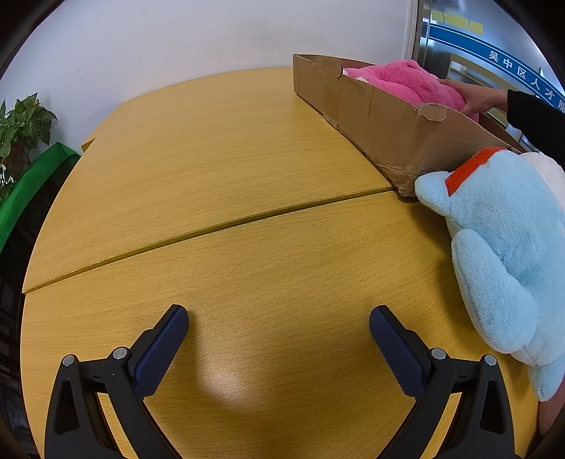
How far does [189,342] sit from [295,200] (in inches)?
4.80

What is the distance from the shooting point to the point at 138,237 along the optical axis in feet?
0.469

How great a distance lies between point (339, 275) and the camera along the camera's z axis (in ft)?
0.409

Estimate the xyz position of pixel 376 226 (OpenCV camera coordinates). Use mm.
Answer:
(72, -13, 148)

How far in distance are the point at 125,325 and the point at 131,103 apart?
73.8 cm

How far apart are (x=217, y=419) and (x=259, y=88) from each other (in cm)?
53.5

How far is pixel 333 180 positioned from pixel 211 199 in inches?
4.07

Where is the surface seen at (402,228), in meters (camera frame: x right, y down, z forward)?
(0.094, -0.011, 0.147)

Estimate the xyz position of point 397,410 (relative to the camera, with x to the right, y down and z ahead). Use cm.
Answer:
(6.1, 8.7, 7.5)

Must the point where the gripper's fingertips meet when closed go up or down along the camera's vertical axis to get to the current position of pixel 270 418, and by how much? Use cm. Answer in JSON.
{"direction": "down", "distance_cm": 4.8}

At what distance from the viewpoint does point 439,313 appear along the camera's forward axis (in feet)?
0.347

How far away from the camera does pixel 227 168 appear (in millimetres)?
190

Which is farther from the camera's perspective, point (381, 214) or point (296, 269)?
point (381, 214)

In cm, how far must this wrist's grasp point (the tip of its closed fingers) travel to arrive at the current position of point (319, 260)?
3.5

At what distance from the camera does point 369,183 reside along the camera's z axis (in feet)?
0.583

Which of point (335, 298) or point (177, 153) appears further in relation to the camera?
point (177, 153)

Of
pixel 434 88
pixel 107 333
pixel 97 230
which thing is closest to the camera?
pixel 107 333

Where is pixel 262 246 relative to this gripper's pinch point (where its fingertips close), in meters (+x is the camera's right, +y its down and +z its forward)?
(-0.011, -0.033, 0.007)

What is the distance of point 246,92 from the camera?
1.206ft

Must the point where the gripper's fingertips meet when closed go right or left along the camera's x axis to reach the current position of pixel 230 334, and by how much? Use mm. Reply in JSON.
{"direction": "left", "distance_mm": 25}

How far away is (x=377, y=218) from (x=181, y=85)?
2.425 feet

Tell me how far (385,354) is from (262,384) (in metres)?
0.060

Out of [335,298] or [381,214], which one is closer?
[335,298]

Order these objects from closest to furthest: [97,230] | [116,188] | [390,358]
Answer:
[390,358], [97,230], [116,188]

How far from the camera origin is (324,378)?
90mm

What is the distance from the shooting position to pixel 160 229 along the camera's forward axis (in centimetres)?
14.7

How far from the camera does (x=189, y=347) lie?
0.099 metres
